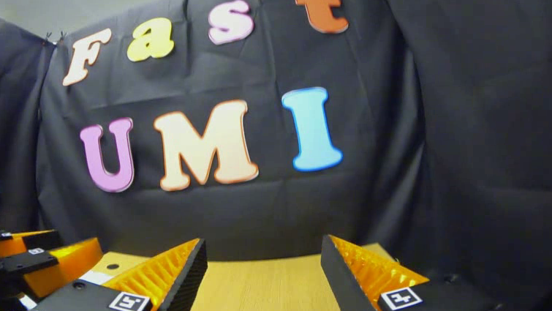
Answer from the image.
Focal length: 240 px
What is the Euclidean distance between the spot at pixel (194, 177) and the spot at pixel (371, 47)? Give it in inches. Answer: 34.9
What's the camera depth reading for the spot at pixel (194, 177)? Give it in inches. Answer: 31.5
Distance from the spot at pixel (265, 218) to the spot at pixel (193, 202)? Give it in inches. Answer: 10.6
Is the spot at pixel (371, 47) in excess of 21 in from the lens? Answer: yes
How far into the scene is the spot at pixel (321, 138), counting from the camera? Give it in inches. Answer: 31.0
What's the depth to the spot at pixel (162, 107)? Give it in inches. Answer: 31.5
How far does the camera sit from the spot at pixel (265, 218)? Give it in inches. Answer: 31.2
